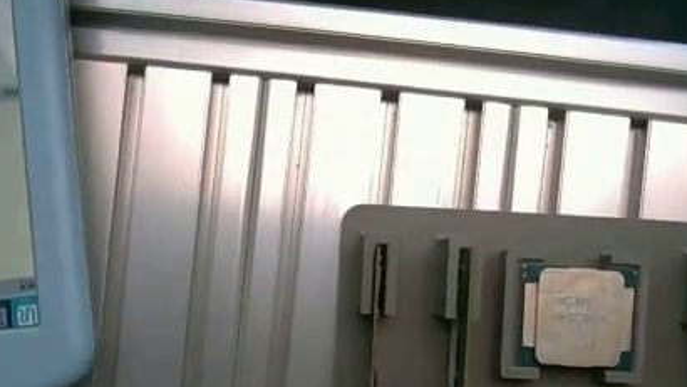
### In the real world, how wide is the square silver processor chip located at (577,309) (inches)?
around 1.9 in

